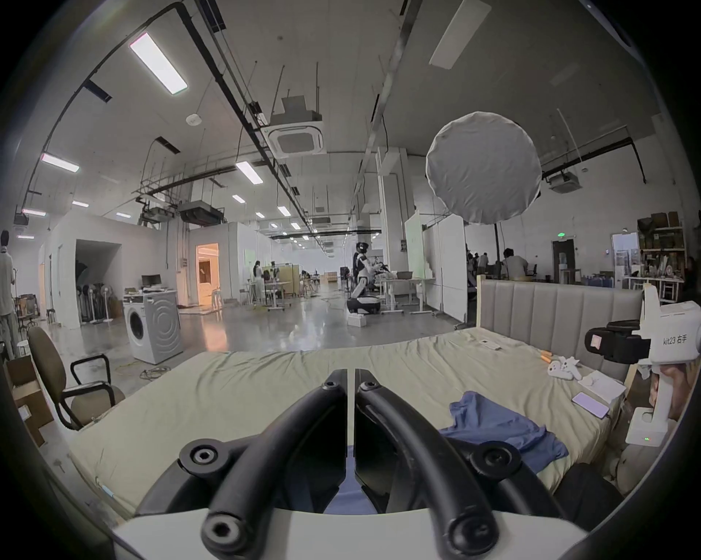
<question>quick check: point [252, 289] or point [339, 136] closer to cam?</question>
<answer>Point [339, 136], by the look of it.</answer>
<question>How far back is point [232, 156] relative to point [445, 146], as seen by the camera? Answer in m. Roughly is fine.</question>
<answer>By about 4.0 m.</answer>
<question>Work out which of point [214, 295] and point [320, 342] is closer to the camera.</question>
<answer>Should be point [320, 342].</answer>
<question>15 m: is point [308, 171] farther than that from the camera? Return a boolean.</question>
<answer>false</answer>
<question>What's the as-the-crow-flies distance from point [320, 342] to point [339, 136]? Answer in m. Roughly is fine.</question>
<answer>5.8 m</answer>
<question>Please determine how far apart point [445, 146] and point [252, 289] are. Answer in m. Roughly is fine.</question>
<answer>I'd say 6.7 m.</answer>
